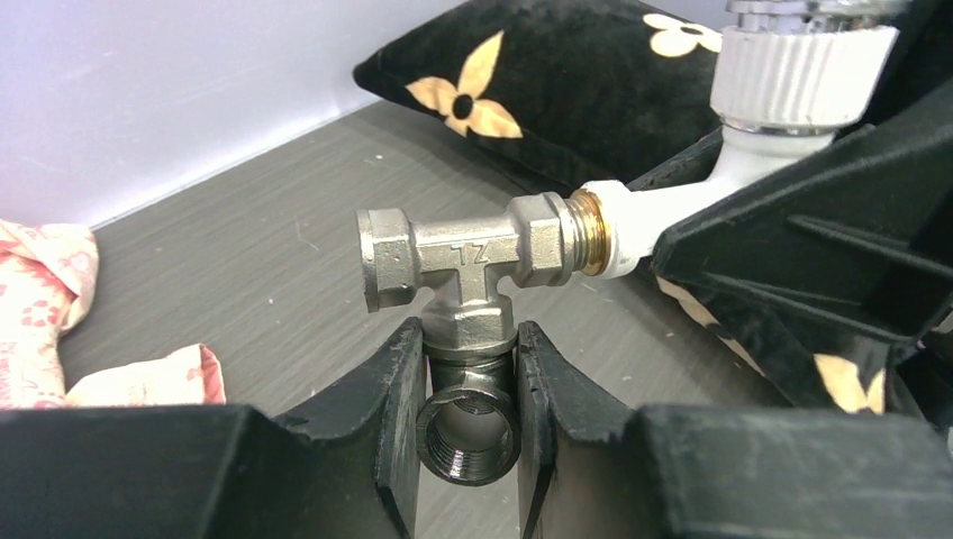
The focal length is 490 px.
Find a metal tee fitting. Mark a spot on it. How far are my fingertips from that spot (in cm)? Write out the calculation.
Where the fingertips would meet: at (468, 330), depth ≈ 14.9 cm
Metal tee fitting: at (451, 257), depth ≈ 12.3 cm
Forward = object depth - fingertip depth = 12.3 - 14.9 = -2.6 cm
Right of the fingertips ≈ -0.4 cm
Down from the fingertips ≈ -2.2 cm
Total distance = sqrt(forward^2 + right^2 + down^2) = sqrt((-2.6)^2 + (-0.4)^2 + (-2.2)^2) = 3.4 cm
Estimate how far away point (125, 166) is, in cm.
53.1
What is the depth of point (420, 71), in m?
0.599
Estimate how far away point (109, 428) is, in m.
0.033
